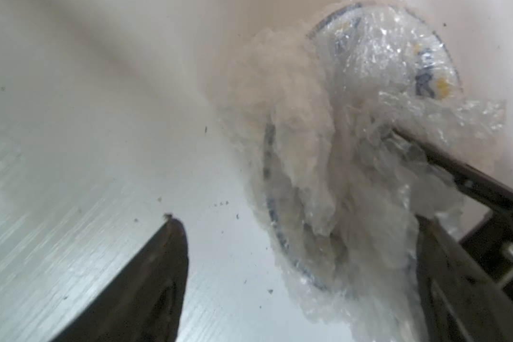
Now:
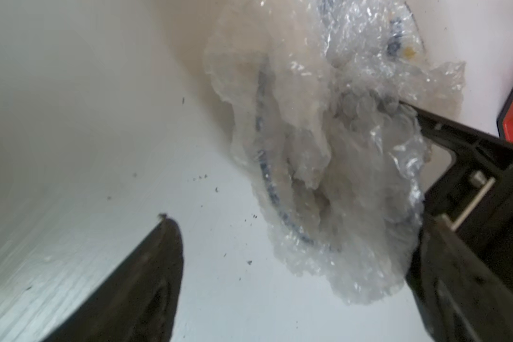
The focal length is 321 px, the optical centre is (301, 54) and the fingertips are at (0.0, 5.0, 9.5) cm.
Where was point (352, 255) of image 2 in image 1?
[370, 312]
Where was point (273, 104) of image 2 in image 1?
[277, 155]
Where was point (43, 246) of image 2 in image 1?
[78, 261]
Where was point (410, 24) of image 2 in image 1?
[441, 54]
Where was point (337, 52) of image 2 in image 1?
[357, 90]
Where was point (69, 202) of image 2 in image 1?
[100, 221]
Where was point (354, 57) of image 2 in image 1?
[377, 94]
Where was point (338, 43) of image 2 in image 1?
[357, 81]
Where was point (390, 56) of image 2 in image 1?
[420, 90]
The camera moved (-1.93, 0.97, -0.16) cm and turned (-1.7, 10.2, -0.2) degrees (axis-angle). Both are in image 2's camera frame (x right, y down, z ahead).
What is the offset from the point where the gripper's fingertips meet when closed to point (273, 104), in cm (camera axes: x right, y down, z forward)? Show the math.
Same point in image 1: (277, 155)
Lens distortion: small
Without the rotation = (277, 155) rotated by (1.7, -10.2, 0.2) degrees = (218, 147)
Shift in x = 218 - 273 = -55 px
Pixels from centre = 218 - 301 = -83 px
Depth = (focal length × move right - pixels from centre × move ahead) / shift = (321 × (-1.93) - (-83) × (-0.16)) / (-55) = (-619.53 - 13.28) / (-55) = -632.81 / (-55) = 11.5 cm
Right of the camera = (x - centre x) × depth / focal length = (273 - 301) × 11.5 / 321 = -1.0 cm
Down from the camera = (y - centre y) × depth / focal length = (104 - 54) × 11.5 / 321 = 1.8 cm
From the fingertips = (right, down, depth) - fingertips = (-1.0, 1.8, 11.5) - (0.0, 5.0, 9.5) = (-1.0, -3.2, 2.0) cm
If I closed now, would that point be between the fingertips? no
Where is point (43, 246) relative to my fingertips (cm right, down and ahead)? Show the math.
Same point in image 1: (78, 261)
Lens distortion: small
Without the rotation = (78, 261) rotated by (1.7, -10.2, 0.2) degrees = (-15, 278)
Shift in x = -15 - 43 = -58 px
Pixels from centre = -15 - 301 = -316 px
Depth = (focal length × move right - pixels from centre × move ahead) / shift = (321 × (-1.93) - (-316) × (-0.16)) / (-58) = (-619.53 - 50.56) / (-58) = -670.09 / (-58) = 11.6 cm
Right of the camera ≈ -9.3 cm
Down from the camera ≈ 6.5 cm
From the fingertips = (right, down, depth) - fingertips = (-9.3, 6.5, 11.6) - (0.0, 5.0, 9.5) = (-9.3, 1.5, 2.1) cm
If I closed now, would that point be between the fingertips? no
